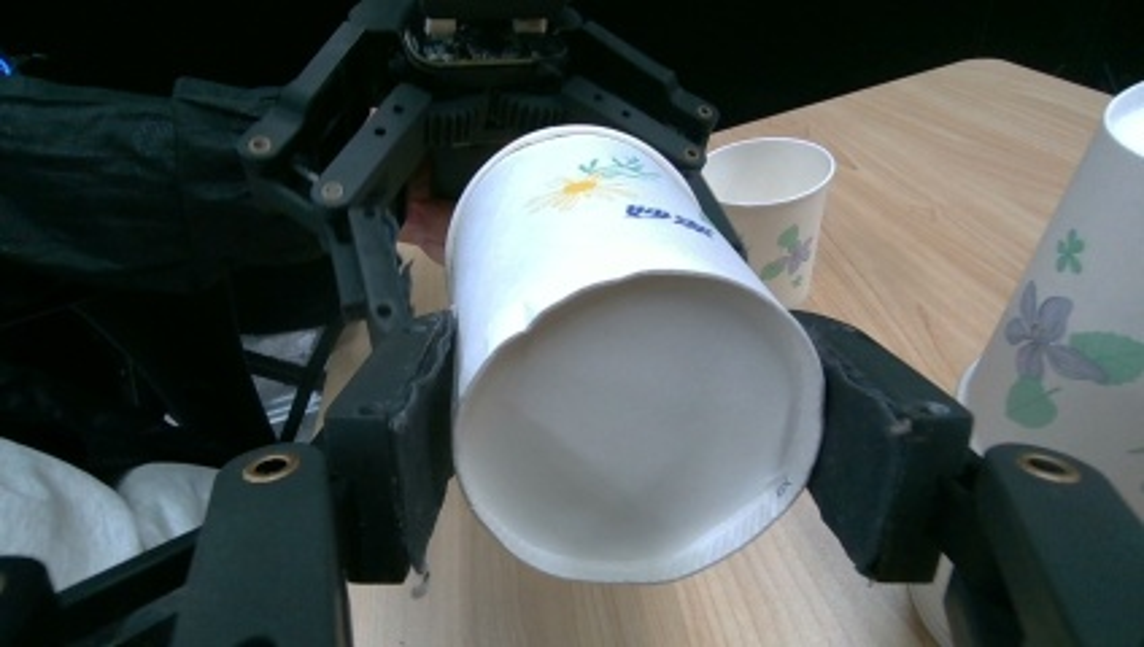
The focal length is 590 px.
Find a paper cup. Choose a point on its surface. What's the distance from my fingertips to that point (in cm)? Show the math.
Where the fingertips would meet: pixel (617, 357), depth ≈ 11.2 cm
Paper cup: pixel (638, 416), depth ≈ 8.0 cm
Forward = object depth - fingertip depth = 8.0 - 11.2 = -3.2 cm
Right of the fingertips ≈ 0.0 cm
Down from the fingertips ≈ 0.6 cm
Distance = sqrt(forward^2 + right^2 + down^2) = sqrt((-3.2)^2 + 0.0^2 + 0.6^2) = 3.3 cm
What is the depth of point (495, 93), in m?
0.176
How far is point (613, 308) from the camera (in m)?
0.074
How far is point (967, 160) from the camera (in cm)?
40.9
